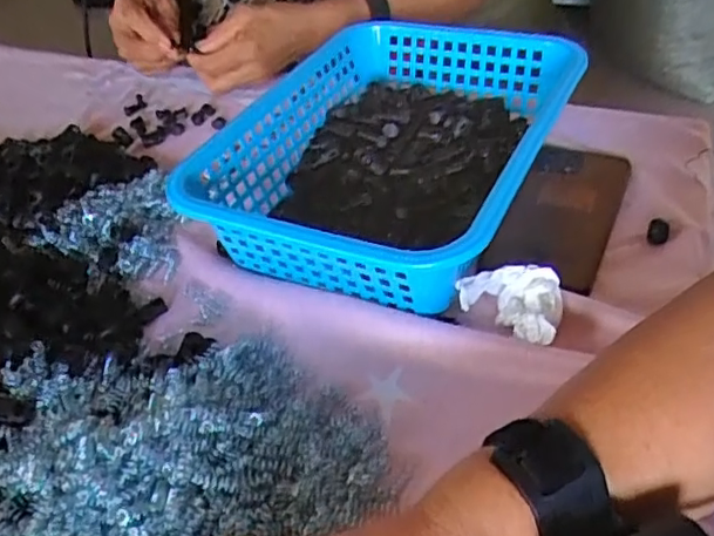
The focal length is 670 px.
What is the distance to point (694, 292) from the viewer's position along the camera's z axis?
0.35m

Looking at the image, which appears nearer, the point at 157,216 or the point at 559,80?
the point at 559,80

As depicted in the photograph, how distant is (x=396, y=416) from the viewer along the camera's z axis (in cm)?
38.3

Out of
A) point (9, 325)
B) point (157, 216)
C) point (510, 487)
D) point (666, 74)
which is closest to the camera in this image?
point (510, 487)

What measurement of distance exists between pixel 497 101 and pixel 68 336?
1.280ft

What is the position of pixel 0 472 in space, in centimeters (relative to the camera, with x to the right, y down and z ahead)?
(-18.6, 10.6, 35.6)

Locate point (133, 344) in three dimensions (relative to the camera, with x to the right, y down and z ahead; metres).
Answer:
(-0.146, 0.050, 0.442)

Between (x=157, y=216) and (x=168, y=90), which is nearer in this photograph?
(x=157, y=216)

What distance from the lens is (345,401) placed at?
39.0 cm

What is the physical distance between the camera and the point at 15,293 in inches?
17.24

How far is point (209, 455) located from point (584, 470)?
0.602 ft

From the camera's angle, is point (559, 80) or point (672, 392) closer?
point (672, 392)

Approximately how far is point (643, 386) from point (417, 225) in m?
0.23

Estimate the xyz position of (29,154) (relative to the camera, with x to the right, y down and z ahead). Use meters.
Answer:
(-0.288, -0.100, 0.595)

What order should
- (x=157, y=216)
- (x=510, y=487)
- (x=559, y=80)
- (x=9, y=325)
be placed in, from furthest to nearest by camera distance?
1. (x=157, y=216)
2. (x=559, y=80)
3. (x=9, y=325)
4. (x=510, y=487)

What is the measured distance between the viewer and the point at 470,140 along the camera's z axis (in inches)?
20.76

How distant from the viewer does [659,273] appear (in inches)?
17.58

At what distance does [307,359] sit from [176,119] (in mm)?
364

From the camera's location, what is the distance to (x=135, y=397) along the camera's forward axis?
39.5 centimetres

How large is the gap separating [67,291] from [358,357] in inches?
8.30

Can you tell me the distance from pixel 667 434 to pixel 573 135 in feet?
1.11

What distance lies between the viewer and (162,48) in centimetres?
68.3

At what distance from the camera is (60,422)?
14.77 inches
